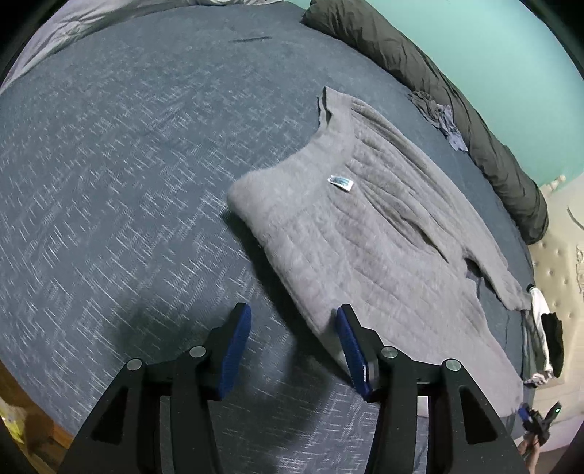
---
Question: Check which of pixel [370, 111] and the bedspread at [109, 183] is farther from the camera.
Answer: Pixel [370, 111]

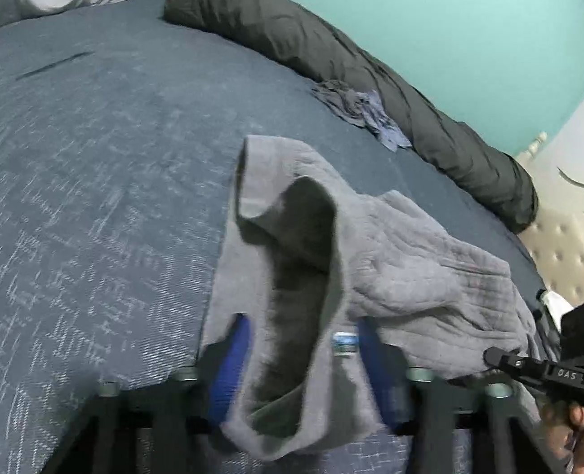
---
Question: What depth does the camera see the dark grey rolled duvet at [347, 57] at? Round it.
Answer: About 70 centimetres

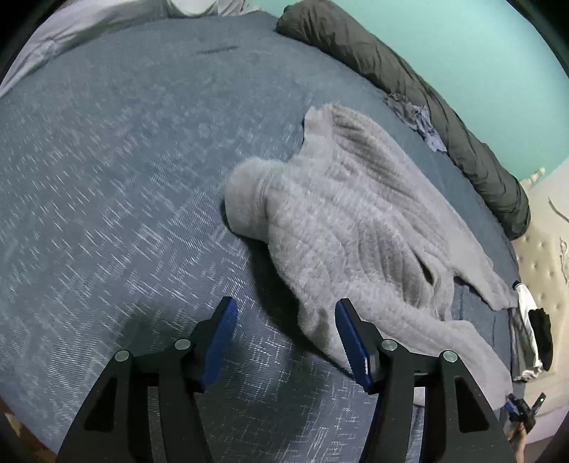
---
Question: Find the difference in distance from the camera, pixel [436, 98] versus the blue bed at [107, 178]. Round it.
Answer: About 52 centimetres

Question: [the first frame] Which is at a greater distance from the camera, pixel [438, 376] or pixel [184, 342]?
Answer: Pixel [184, 342]

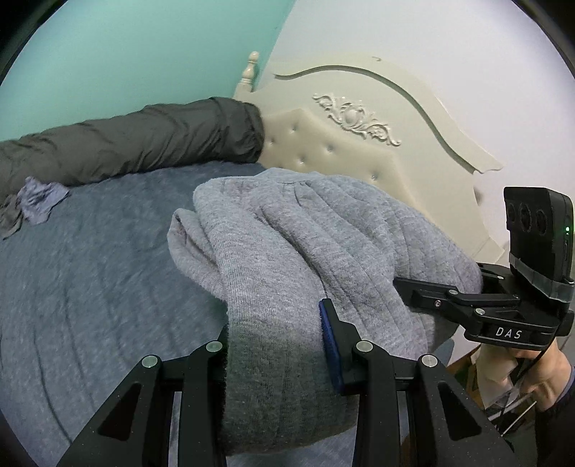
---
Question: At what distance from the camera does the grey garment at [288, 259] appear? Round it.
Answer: About 13 centimetres

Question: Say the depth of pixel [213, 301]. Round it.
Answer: About 46 centimetres

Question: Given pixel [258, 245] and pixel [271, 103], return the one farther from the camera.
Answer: Pixel [271, 103]

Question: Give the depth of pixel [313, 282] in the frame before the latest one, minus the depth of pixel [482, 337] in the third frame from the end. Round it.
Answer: -7 centimetres

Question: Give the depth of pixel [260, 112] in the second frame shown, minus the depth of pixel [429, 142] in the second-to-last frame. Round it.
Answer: -21 centimetres

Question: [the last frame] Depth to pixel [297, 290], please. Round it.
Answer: About 11 centimetres

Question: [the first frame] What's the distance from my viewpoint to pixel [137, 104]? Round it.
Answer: About 14 centimetres

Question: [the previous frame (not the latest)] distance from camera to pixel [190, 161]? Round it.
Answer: About 17 centimetres

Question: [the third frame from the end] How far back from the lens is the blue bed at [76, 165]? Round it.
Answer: About 17 centimetres

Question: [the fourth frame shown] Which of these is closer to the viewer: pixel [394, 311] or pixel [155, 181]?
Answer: Pixel [394, 311]

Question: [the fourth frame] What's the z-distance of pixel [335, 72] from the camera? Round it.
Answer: About 62 centimetres

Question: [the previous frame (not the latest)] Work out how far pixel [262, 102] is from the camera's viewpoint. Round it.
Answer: About 26 centimetres

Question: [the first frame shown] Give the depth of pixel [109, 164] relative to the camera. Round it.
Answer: About 12 centimetres

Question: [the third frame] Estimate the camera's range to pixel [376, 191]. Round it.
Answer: About 25 centimetres

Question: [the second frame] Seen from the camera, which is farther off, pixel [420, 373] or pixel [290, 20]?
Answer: Pixel [290, 20]

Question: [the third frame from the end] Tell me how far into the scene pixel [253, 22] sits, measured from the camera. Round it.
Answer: About 58 centimetres

